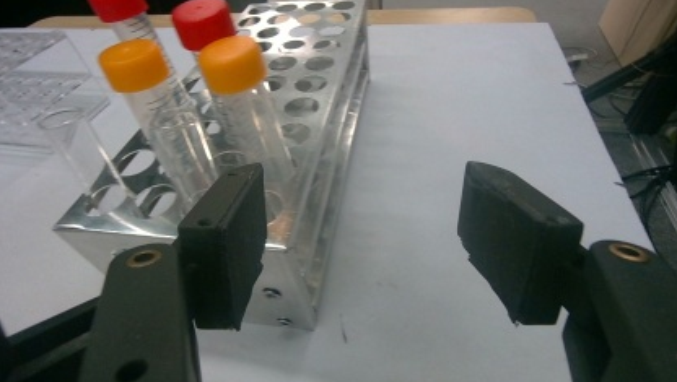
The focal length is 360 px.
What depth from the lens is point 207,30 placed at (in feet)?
0.409

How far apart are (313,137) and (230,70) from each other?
6.2 centimetres

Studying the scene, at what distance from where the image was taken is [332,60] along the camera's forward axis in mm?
217

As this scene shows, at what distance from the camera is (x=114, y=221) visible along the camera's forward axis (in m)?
0.145

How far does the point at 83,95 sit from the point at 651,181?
137.1cm

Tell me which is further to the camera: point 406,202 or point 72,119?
point 406,202

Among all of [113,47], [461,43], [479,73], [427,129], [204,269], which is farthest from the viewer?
[461,43]

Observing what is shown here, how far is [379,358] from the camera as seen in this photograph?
0.547 ft

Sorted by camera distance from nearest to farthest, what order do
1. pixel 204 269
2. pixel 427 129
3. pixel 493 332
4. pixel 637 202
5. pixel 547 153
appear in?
1. pixel 204 269
2. pixel 493 332
3. pixel 547 153
4. pixel 427 129
5. pixel 637 202

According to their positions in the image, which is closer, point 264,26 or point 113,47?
point 113,47

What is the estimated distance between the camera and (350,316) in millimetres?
182

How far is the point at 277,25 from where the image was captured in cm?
26.6

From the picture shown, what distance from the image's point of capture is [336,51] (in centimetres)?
22.5

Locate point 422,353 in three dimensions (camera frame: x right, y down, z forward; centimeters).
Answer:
(4.0, 7.7, 16.7)

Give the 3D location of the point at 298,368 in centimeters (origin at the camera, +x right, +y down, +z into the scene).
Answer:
(-1.9, 8.4, 16.7)

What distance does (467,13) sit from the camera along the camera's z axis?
46.4 cm

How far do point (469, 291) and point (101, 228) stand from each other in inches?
6.90

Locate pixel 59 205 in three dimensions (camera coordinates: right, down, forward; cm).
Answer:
(-20.7, 1.1, 26.1)

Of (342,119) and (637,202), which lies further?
(637,202)

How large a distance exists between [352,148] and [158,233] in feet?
0.515

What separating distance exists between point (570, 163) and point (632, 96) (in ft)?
4.966

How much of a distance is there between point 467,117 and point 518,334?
0.578ft

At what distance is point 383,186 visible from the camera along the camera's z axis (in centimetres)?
24.4
